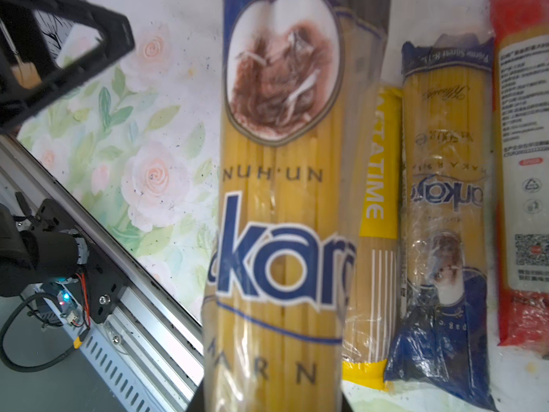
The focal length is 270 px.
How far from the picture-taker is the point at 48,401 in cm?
35.3

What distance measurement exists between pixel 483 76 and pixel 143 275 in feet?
1.348

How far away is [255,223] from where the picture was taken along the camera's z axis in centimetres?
6.4

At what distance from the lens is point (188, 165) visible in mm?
341

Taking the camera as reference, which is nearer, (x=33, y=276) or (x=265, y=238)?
(x=265, y=238)

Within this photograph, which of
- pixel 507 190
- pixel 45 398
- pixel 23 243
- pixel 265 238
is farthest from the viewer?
pixel 45 398

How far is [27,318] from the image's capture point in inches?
15.02

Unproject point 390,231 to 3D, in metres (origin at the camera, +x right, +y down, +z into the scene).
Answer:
(0.103, 0.022, 0.239)

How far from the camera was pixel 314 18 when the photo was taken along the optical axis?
0.074m

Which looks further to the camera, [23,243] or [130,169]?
[130,169]

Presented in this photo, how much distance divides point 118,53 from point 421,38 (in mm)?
282

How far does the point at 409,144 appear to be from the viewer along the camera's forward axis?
0.244 m

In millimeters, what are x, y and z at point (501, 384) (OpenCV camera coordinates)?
(190, 140, 220)

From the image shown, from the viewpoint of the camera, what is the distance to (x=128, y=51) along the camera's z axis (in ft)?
0.479

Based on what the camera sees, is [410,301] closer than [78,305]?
Yes

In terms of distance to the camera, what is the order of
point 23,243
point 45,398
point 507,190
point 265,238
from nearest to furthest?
point 265,238, point 507,190, point 23,243, point 45,398

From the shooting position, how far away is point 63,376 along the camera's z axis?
13.85 inches

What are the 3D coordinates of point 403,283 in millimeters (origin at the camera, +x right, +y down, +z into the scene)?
(113, 65, 234)

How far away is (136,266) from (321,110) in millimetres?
356

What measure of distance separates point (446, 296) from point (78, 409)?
46.1 cm

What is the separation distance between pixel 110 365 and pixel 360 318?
32.5 cm

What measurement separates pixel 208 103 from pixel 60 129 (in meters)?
0.267

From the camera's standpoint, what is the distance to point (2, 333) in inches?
14.11
